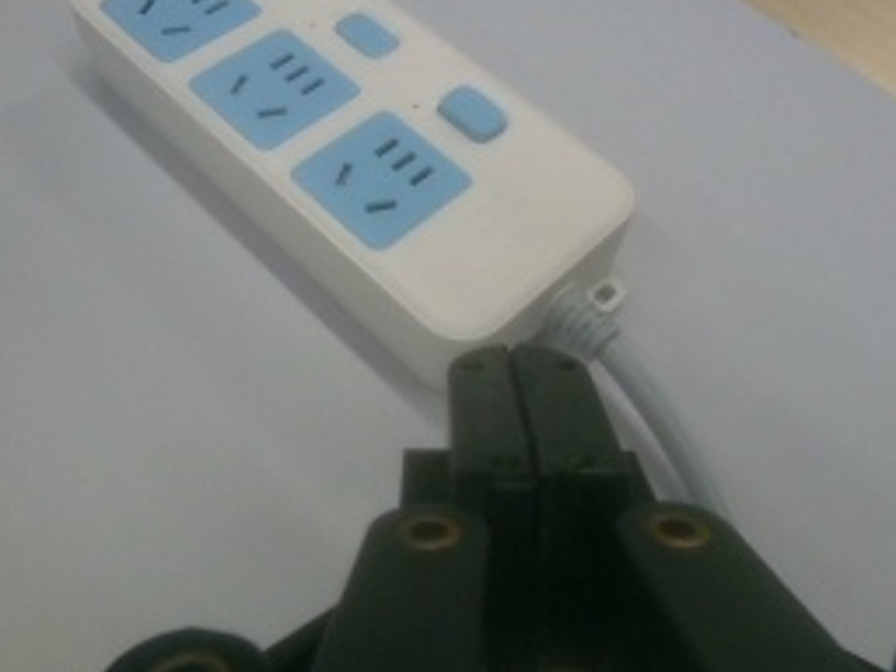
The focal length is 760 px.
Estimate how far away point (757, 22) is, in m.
0.276
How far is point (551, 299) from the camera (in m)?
0.186
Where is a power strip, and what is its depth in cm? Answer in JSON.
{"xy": [348, 148], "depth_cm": 19.5}
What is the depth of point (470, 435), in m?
0.090
